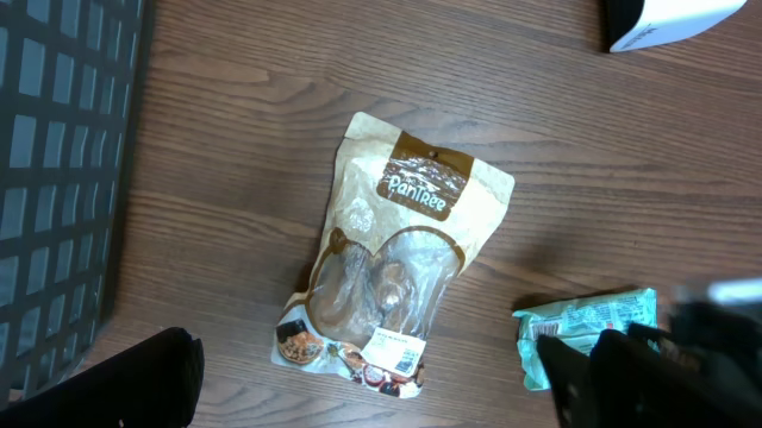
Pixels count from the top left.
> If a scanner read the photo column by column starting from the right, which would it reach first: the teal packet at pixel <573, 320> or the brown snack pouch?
the teal packet
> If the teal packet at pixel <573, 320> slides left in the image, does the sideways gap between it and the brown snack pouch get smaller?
yes
